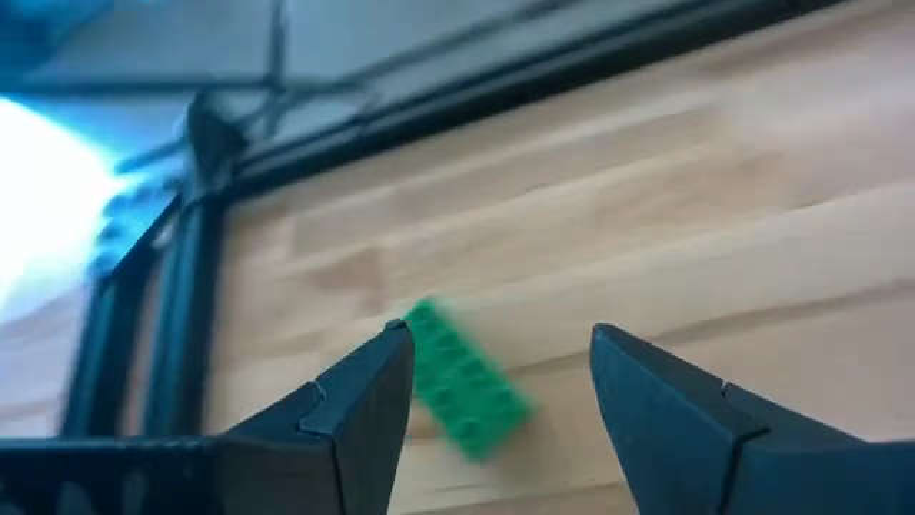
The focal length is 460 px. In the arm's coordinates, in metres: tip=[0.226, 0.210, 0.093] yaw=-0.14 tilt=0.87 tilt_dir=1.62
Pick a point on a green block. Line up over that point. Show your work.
Green block: at (478, 406)
Going straight down, the gripper lands at: (536, 414)
Offset right in the image ≈ -0.019 m
Offset up in the image ≈ -0.001 m
Image right, in the arm's axes = (cos(yaw), sin(yaw)) = (cos(-0.14), sin(-0.14)) = (0.990, -0.140)
Image up, in the arm's axes = (-sin(yaw), cos(yaw)) = (0.140, 0.990)
Move = offset right · image right + offset up · image up = -0.019 · (0.990, -0.140) + (-0.001) · (0.140, 0.990) = (-0.019, 0.002) m
Goal = tip + move = (0.226, 0.210) + (-0.019, 0.002) = (0.207, 0.212) m
Length of the move = √((-0.019)² + 0.002²) = 0.019 m
Lined up before the move (within 0.02 m)? 0.019 < 0.02, so yes
